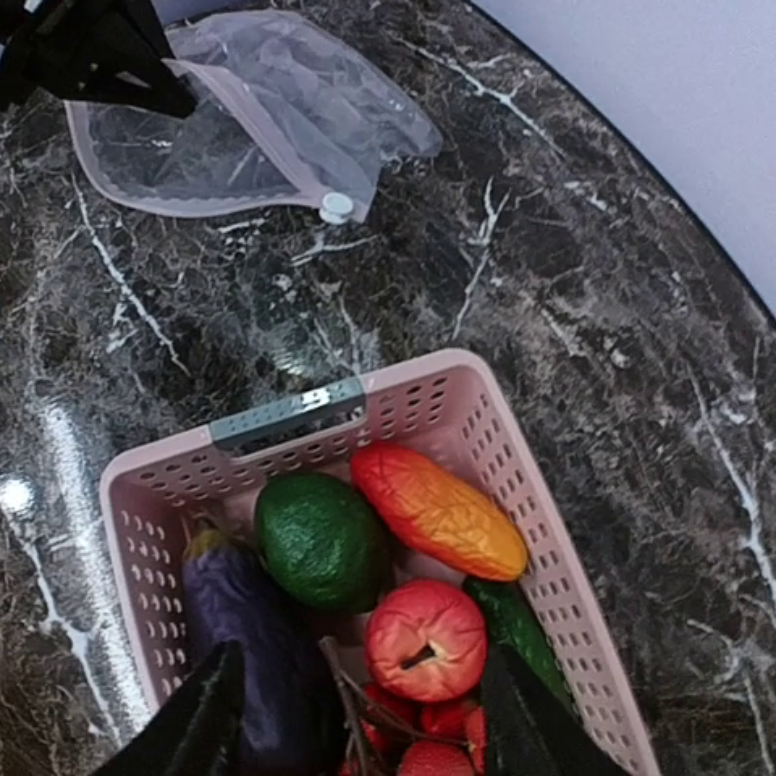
Input: Would taping a card over the right half of the image leave the dark green cucumber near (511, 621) mostly uncovered?
Output: no
Input: If you push the dark green cucumber sideways from its right side, as seen from the camera, does it move toward the gripper or away from the gripper?
Output: toward the gripper
